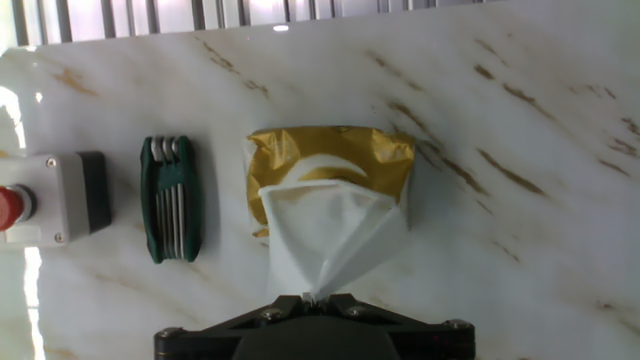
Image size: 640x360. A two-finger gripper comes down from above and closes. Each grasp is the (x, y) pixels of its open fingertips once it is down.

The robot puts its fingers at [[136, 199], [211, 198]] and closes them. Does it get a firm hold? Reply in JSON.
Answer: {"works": true}

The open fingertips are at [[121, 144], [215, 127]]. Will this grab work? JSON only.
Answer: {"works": false, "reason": "off_balance"}

